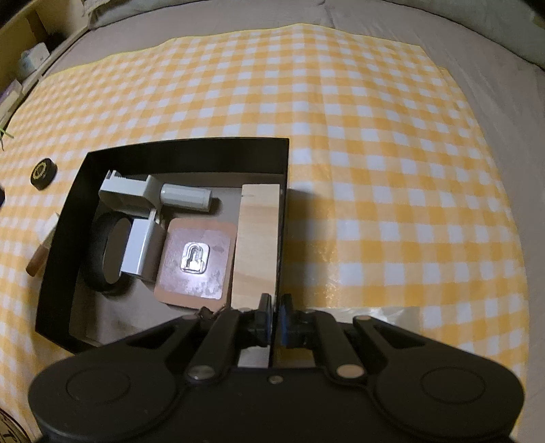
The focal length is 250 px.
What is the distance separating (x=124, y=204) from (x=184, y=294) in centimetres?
10.5

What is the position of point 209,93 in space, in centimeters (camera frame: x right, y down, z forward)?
(-9.3, -19.1, 29.4)

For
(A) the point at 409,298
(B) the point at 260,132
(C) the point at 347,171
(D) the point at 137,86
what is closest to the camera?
(A) the point at 409,298

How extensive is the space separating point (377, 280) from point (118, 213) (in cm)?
23.7

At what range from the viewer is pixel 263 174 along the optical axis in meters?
0.212

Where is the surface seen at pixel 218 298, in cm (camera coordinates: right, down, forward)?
(-4.5, 4.6, 18.1)

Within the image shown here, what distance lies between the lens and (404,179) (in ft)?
0.764

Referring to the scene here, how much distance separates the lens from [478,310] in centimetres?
18.0

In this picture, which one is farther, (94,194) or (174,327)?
(94,194)

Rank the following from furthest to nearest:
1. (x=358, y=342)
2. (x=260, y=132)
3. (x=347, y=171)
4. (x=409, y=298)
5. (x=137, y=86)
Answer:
(x=137, y=86) > (x=260, y=132) > (x=347, y=171) > (x=409, y=298) > (x=358, y=342)

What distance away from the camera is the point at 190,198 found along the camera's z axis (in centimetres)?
20.8

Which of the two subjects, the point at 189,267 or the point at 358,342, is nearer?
the point at 358,342

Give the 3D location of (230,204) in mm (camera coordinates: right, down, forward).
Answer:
(-44, -28, 225)

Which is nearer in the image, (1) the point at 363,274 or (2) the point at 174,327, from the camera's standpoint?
(2) the point at 174,327

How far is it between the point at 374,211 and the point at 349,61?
257 mm

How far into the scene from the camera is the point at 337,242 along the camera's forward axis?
8.28 inches

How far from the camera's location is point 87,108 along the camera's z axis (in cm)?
31.3

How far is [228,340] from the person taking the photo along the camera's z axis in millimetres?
72

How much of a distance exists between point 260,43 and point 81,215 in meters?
0.376

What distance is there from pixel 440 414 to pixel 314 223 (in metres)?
0.189

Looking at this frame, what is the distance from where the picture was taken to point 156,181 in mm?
199

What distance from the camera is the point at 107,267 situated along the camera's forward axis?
180 millimetres

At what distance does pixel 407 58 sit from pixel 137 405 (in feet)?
1.718
